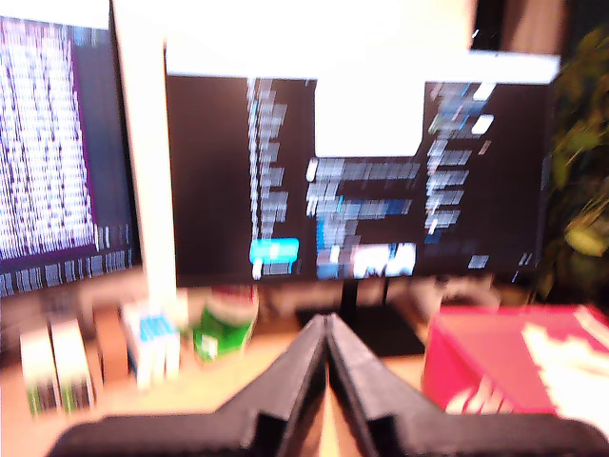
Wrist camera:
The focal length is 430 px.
farther from viewpoint point (244, 362) vs point (72, 138) ... point (244, 362)
measured depth of point (90, 406) ... 50.2 centimetres
real distance point (272, 236) to point (222, 269) ... 8.1 centimetres
point (452, 81) depth ... 59.4 centimetres
point (50, 80) camera distance ... 48.5 centimetres
camera depth of point (272, 236) ... 58.2 centimetres
